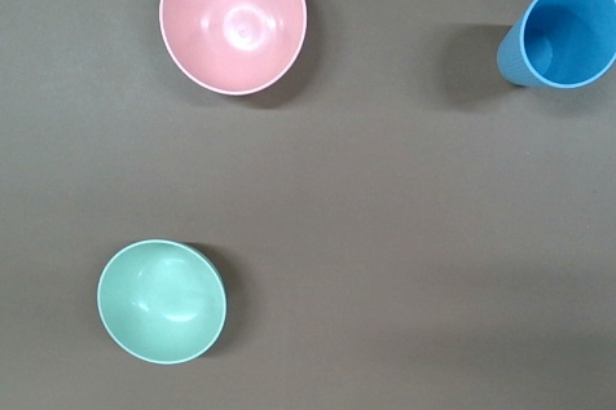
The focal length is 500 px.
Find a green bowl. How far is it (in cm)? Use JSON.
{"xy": [159, 289], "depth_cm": 57.1}
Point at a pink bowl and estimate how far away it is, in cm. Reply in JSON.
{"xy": [232, 7], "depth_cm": 49.9}
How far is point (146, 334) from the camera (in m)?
0.559
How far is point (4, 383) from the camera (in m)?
0.606
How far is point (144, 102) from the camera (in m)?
0.529
